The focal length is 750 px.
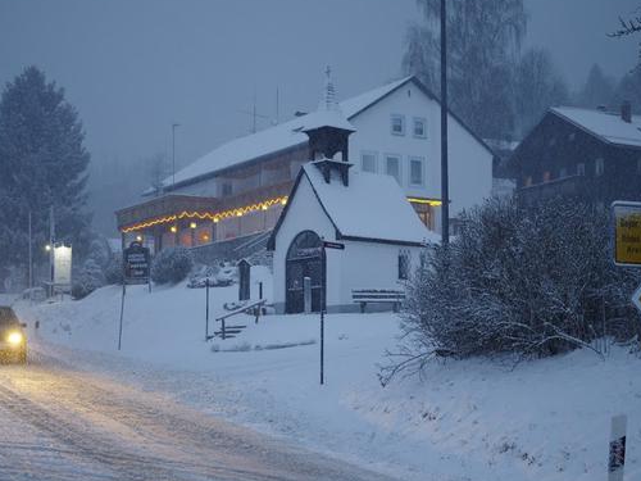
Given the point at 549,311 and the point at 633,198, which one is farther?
the point at 633,198

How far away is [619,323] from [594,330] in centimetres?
39

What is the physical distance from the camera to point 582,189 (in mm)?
50047

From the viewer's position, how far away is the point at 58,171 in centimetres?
6892

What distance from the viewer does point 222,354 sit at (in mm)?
22859

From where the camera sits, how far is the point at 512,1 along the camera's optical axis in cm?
5564

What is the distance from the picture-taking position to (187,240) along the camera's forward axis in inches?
2372

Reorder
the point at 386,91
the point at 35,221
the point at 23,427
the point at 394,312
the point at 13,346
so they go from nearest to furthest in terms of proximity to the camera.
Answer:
the point at 23,427
the point at 13,346
the point at 394,312
the point at 386,91
the point at 35,221

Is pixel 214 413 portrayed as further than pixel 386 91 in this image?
No

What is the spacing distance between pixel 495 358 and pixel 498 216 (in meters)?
2.56

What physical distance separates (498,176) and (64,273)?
36.7m

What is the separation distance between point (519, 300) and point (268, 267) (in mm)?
29431

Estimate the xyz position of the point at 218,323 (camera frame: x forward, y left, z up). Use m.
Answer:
(29.90, 4.08, -3.33)

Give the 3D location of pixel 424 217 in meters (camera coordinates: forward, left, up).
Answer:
(50.34, -6.96, 1.53)

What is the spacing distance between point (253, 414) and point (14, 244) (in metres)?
57.8

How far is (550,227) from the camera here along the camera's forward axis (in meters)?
12.2

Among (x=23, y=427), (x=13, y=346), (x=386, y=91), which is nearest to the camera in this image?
(x=23, y=427)

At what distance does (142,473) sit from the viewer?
8.24 m

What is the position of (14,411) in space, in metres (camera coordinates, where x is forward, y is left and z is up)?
(12.41, 5.12, -2.85)

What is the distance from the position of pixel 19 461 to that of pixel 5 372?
35.9 ft

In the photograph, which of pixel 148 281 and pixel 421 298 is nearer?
pixel 421 298

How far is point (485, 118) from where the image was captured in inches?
2274

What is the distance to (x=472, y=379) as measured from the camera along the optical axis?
12246 millimetres
